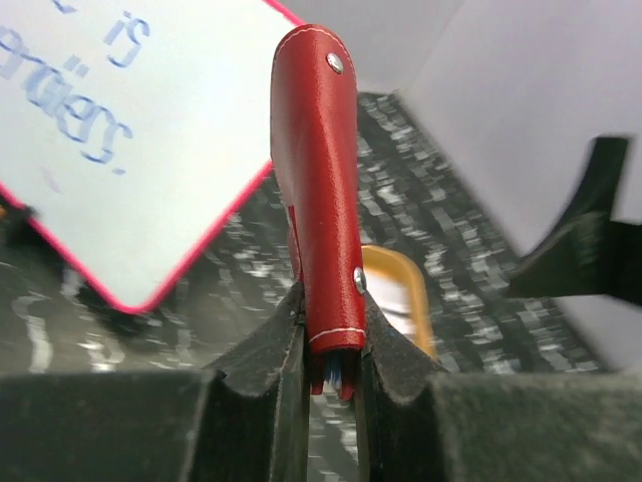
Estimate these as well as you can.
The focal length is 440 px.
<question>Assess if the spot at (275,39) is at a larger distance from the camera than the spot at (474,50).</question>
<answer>No.</answer>
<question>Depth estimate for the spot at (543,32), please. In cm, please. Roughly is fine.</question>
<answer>Roughly 75 cm.</answer>
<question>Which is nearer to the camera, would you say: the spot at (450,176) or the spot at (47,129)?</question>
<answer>The spot at (47,129).</answer>
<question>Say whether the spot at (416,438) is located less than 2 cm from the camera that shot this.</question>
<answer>No.</answer>
